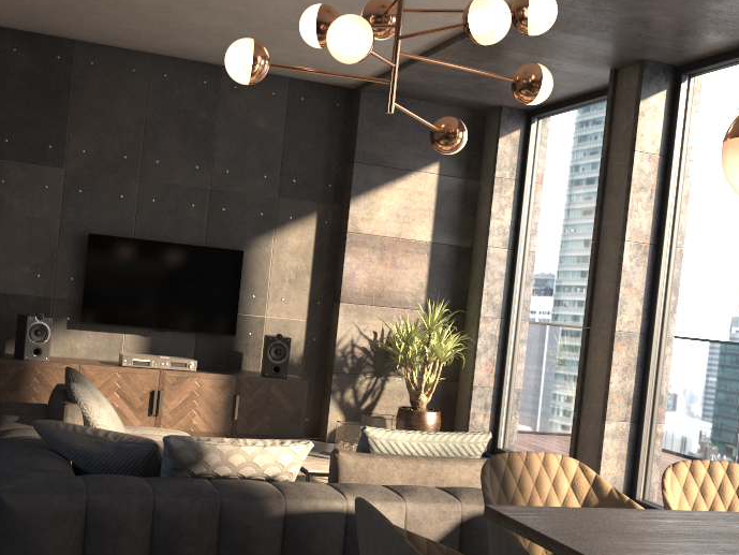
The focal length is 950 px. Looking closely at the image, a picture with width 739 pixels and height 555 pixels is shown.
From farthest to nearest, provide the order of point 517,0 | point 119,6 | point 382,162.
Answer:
point 382,162 → point 119,6 → point 517,0

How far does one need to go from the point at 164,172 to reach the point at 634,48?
12.2 feet

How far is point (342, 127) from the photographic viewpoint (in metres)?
8.25

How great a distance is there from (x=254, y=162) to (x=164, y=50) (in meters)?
1.15

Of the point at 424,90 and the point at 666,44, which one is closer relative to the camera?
the point at 666,44

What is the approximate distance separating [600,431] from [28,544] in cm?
456

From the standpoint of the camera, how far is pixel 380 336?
323 inches

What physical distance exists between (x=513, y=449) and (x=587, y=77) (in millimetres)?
3070

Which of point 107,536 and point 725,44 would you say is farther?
point 725,44

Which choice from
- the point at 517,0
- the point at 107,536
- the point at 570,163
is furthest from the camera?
the point at 570,163

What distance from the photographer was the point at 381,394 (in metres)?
8.20

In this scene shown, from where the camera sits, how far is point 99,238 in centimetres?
745

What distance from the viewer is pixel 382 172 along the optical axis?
322 inches

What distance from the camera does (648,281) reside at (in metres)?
6.47

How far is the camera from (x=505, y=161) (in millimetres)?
8235

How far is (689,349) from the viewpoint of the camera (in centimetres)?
614

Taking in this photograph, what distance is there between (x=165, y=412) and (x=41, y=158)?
2.22 metres

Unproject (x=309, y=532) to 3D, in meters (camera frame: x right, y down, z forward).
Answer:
(-0.19, 0.82, 3.01)

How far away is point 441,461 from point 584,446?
3.37m

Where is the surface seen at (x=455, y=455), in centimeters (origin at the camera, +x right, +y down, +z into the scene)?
(33, 68, 359)

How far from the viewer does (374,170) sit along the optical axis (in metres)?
8.16

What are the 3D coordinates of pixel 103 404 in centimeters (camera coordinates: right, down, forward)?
(-117, 55, 409)
